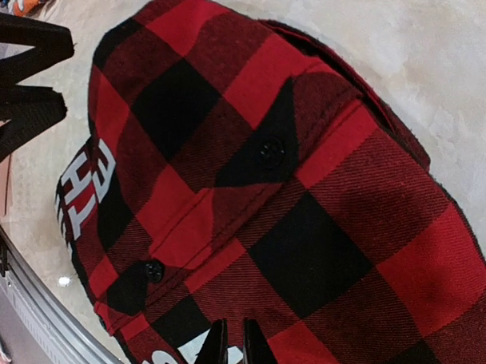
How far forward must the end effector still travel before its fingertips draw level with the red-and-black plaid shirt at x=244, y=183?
3.8 cm or so.
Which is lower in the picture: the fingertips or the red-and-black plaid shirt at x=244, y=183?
The fingertips are lower in the picture.
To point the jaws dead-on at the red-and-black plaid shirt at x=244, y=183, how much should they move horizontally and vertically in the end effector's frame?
The gripper should go 0.4 cm right and 4.4 cm up.
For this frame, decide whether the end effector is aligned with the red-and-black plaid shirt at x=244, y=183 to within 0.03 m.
No
